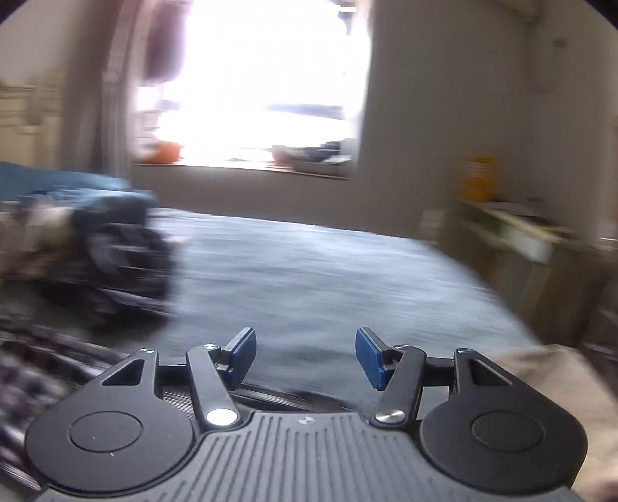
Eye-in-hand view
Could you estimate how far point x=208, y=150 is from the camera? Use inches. 80.1 in
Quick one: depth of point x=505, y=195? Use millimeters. 1442 mm
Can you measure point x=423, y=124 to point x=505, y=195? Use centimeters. 67.4 cm
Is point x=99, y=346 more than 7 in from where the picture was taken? yes
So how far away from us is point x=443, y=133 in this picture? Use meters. 1.416 m
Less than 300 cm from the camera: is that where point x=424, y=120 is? yes
